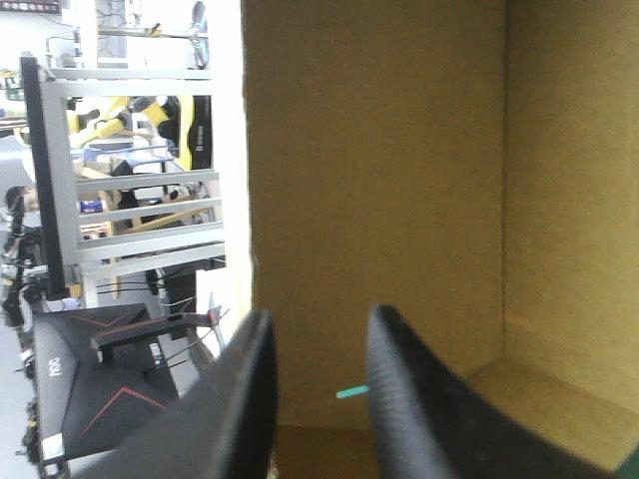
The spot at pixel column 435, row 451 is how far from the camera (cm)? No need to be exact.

6 centimeters.

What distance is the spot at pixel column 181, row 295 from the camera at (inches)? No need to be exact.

74 inches.

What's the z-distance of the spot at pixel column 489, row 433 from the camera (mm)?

68 millimeters.

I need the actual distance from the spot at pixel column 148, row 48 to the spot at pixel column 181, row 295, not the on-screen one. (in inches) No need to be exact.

93 inches.

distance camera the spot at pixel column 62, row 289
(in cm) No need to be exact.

147 centimeters.

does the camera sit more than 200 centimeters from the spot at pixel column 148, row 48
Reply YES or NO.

YES.

